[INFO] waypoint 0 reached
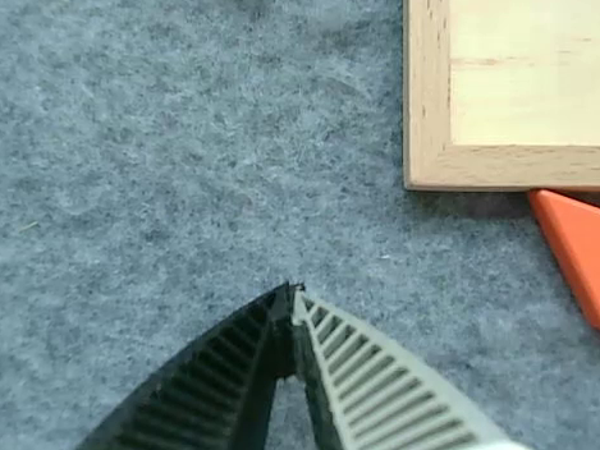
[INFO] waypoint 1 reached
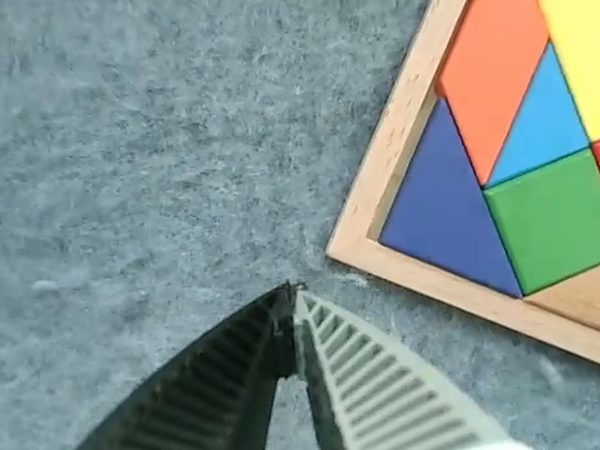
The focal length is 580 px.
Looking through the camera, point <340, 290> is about 18.5 centimetres away.
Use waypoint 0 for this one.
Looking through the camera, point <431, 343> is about 13.4 centimetres away.
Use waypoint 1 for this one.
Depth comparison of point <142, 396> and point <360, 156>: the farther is point <360, 156>.
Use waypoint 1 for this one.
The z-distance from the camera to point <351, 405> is 9.2 centimetres.
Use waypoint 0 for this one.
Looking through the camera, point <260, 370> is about 10.5 centimetres away.
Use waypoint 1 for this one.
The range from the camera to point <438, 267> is 18.0 centimetres.
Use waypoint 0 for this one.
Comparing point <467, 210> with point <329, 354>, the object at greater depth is point <467, 210>.
